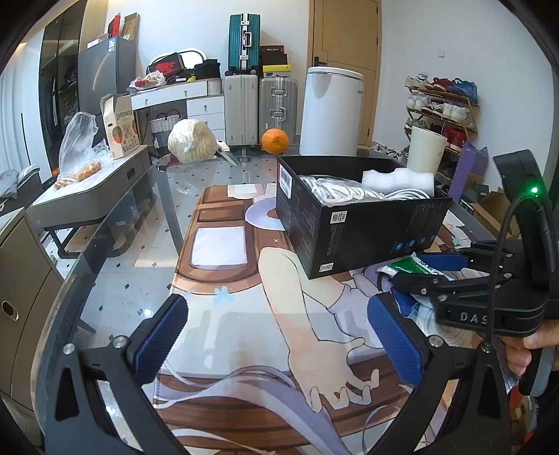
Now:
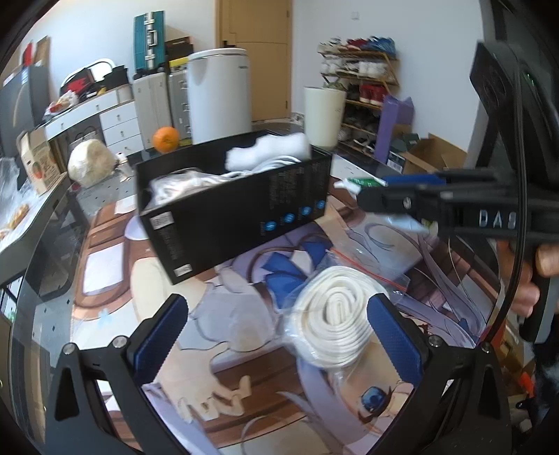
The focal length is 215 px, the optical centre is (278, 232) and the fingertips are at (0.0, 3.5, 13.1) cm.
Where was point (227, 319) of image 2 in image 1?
[362, 318]
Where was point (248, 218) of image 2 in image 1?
[391, 235]
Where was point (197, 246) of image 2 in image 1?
[348, 248]
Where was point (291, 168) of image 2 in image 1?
[428, 202]
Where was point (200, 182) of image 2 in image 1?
[363, 192]
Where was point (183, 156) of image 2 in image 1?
[321, 163]
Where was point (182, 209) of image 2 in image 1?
[353, 212]
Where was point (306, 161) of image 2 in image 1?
[436, 199]
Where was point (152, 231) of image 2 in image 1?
[324, 224]
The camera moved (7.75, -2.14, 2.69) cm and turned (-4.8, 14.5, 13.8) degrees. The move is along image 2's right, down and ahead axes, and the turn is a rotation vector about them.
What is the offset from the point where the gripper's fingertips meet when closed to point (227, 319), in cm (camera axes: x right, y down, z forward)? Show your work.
Match in image 1: (362, 318)
Lens distortion: too large to triangulate
Depth ≈ 14.6 cm
Right of the camera ≈ -3.8 cm
Down from the camera ≈ 6.4 cm
Offset = (right, down, depth) - fingertips = (-3.8, 6.4, 14.6) - (0.0, 3.5, 13.1) = (-3.8, 2.9, 1.5) cm
If I closed now, would that point be between the fingertips? no
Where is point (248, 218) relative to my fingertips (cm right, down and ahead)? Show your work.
Match in image 1: (391, 235)
Lens distortion: too large to triangulate
Depth ≈ 17.6 cm
Right of the camera = (x - centre x) * depth / focal length = (248 - 278) * 17.6 / 215 = -2.5 cm
Down from the camera = (y - centre y) * depth / focal length = (218 - 232) * 17.6 / 215 = -1.1 cm
Offset = (right, down, depth) - fingertips = (-2.5, -1.1, 17.6) - (0.0, 3.5, 13.1) = (-2.5, -4.6, 4.5) cm
If I closed now, would that point be between the fingertips? no
